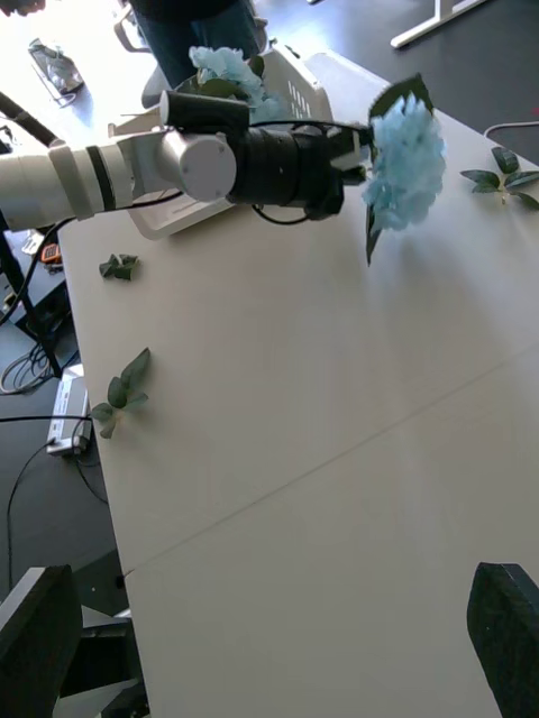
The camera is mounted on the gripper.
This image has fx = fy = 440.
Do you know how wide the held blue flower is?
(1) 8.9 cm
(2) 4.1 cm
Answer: 1
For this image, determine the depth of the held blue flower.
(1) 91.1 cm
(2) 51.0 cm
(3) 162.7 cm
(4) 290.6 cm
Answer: 2
